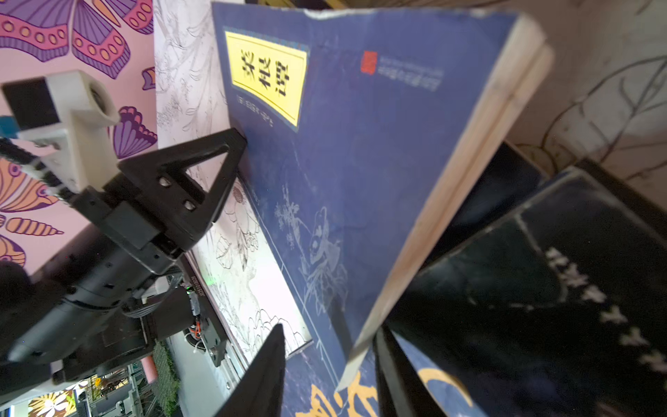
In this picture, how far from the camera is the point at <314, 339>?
Around 13 cm.
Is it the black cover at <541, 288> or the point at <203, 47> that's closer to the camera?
The black cover at <541, 288> is closer to the camera.
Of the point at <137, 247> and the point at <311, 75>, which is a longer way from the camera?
My answer is the point at <137, 247>.
